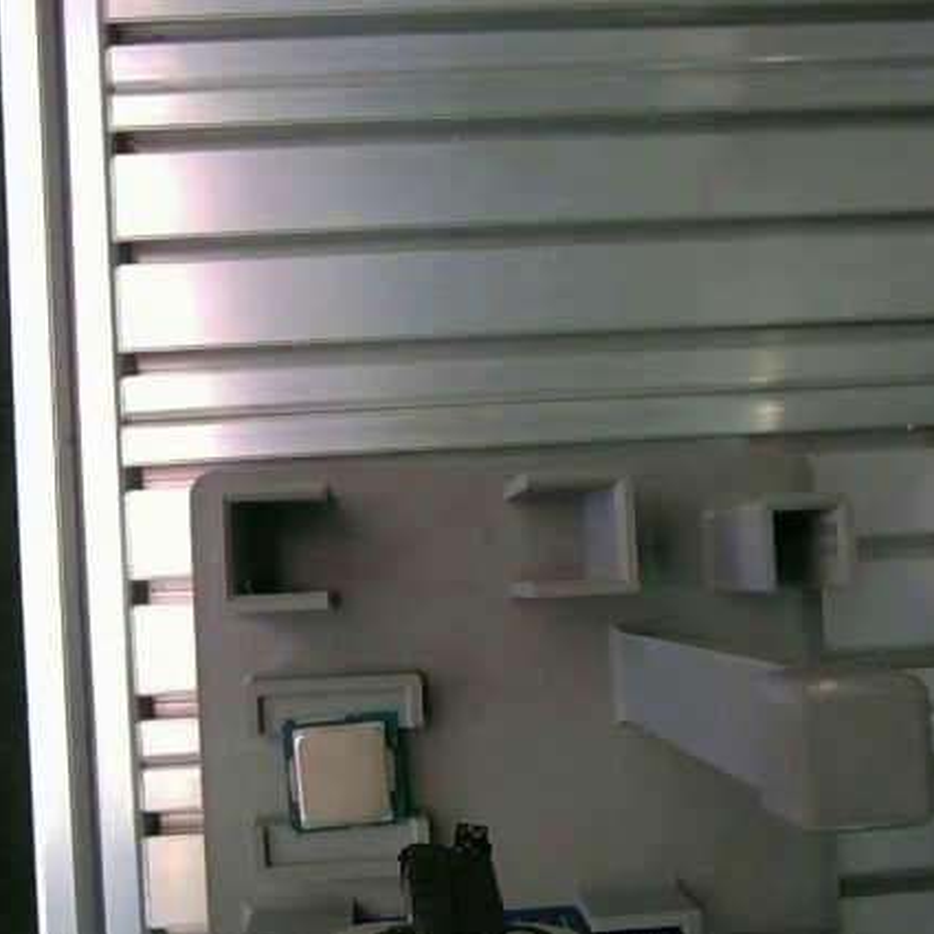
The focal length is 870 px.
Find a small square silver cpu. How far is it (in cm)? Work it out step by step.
Pixel: (341, 763)
Edges: (337, 723), (346, 825)
Size in the image = sqrt((346 - 337)^2 + (825 - 723)^2) = 102 px
Physical size: about 3.4 cm
Distance = focal length * physical size / size in the image = 870 * 3.4 / 102 = 29.0 cm
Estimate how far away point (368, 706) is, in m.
0.289
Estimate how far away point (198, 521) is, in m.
0.300
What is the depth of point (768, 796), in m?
0.172
